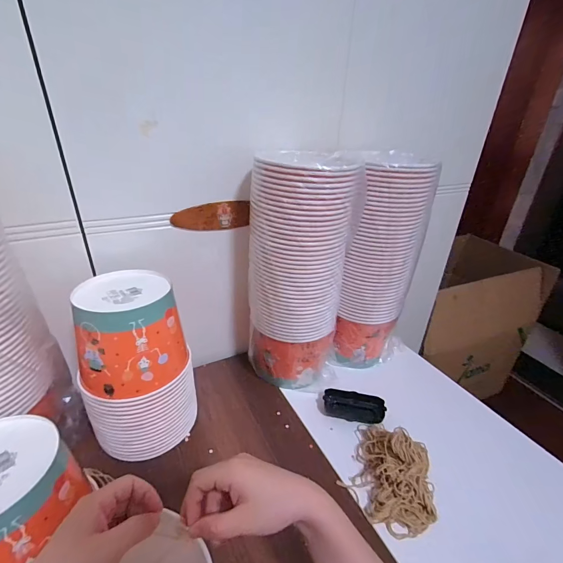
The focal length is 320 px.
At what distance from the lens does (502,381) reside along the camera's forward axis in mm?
1443

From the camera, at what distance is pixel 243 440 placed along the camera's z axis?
1.761 feet

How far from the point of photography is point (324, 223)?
0.47 meters

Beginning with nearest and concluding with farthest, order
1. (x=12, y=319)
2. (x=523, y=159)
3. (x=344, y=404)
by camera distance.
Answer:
(x=12, y=319) → (x=344, y=404) → (x=523, y=159)

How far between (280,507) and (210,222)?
44.0 cm

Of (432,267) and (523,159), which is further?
(523,159)

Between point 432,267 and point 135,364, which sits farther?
point 432,267

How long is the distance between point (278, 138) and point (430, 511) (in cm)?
66.2

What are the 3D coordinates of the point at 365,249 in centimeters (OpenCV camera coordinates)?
(14.7, -5.6, 55.8)

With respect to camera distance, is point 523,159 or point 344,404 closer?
point 344,404

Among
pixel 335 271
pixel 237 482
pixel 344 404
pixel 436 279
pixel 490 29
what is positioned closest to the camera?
pixel 237 482

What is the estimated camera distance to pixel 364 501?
464 mm

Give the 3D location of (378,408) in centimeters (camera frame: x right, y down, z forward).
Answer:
(17.7, 23.2, 58.7)

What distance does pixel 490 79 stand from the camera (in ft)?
2.44

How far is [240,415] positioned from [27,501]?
12.73 inches

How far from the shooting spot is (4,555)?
306 mm

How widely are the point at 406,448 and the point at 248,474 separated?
0.908 ft

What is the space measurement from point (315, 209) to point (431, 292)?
0.74 metres

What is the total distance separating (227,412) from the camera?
589mm

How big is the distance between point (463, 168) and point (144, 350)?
2.849 feet

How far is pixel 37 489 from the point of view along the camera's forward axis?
323 millimetres

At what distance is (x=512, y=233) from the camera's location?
1842 mm

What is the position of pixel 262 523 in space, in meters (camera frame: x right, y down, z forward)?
(-0.016, 0.210, 0.279)
